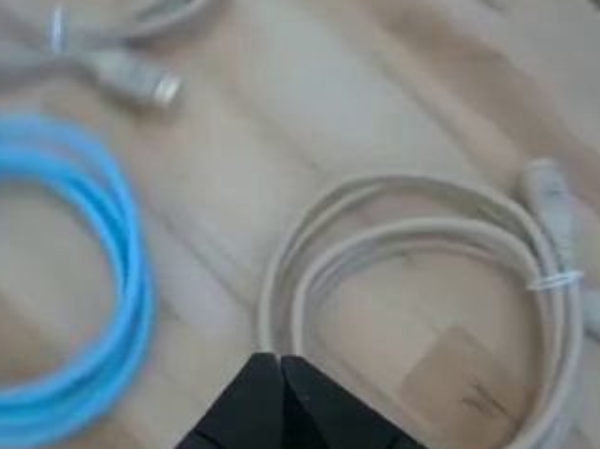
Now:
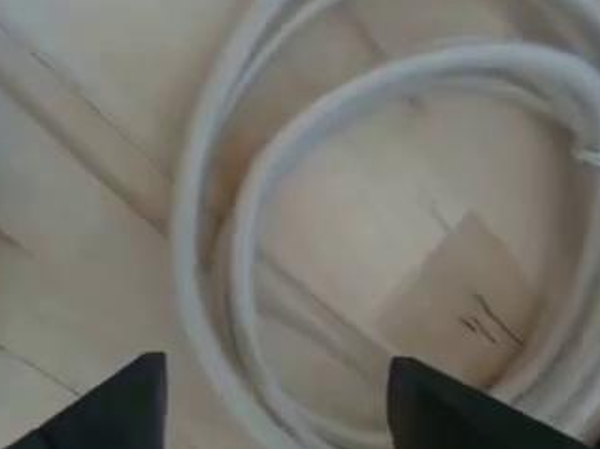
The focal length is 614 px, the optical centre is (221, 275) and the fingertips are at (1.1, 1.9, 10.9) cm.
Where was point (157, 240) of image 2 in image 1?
[255, 324]
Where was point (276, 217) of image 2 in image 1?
[326, 319]
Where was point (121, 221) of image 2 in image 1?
[236, 312]
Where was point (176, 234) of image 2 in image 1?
[264, 317]
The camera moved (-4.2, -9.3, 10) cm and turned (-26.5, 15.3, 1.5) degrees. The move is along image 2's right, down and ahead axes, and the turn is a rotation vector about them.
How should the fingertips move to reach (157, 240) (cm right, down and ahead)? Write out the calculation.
In image 1: (255, 324)
Lens distortion: small
With the camera's turn undone = (255, 324) rotated by (26.5, -15.3, -1.5) degrees = (79, 25)
Shift in y = 25 − 240 = -215 px
Pixels from centre = 25 − 275 = -250 px
Depth = (focal length × move down − pixels from centre × move ahead) ÷ shift = (614 × (-9.3) − (-250) × 10) ÷ (-215) = (-5710.2 − (-2500)) ÷ (-215) = -3210.2 ÷ (-215) = 14.9 cm
Right of the camera = (x − centre x) × depth ÷ focal length = (157 − 221) × 14.9 ÷ 614 = -1.6 cm
Down from the camera = (y − centre y) × depth ÷ focal length = (240 − 275) × 14.9 ÷ 614 = -0.8 cm
Offset = (right, down, depth) − fingertips = (-1.6, -0.8, 14.9) − (1.1, 1.9, 10.9) = (-2.7, -2.7, 4.0) cm
Is that point where the fingertips would close? no
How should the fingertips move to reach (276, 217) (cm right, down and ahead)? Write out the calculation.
In image 1: (326, 319)
Lens distortion: small
With the camera's turn undone = (326, 319) rotated by (26.5, -15.3, -1.5) degrees = (157, 20)
Shift in y = 20 − 217 = -197 px
Pixels from centre = 20 − 275 = -255 px
Depth = (focal length × move down − pixels from centre × move ahead) ÷ shift = (614 × (-9.3) − (-255) × 10) ÷ (-197) = (-5710.2 − (-2550)) ÷ (-197) = -3160.2 ÷ (-197) = 16.0 cm
Right of the camera = (x − centre x) × depth ÷ focal length = (276 − 221) × 16.0 ÷ 614 = 1.4 cm
Down from the camera = (y − centre y) × depth ÷ focal length = (217 − 275) × 16.0 ÷ 614 = -1.5 cm
Offset = (right, down, depth) − fingertips = (1.4, -1.5, 16.0) − (1.1, 1.9, 10.9) = (0.3, -3.4, 5.1) cm
Is that point where the fingertips would close? no
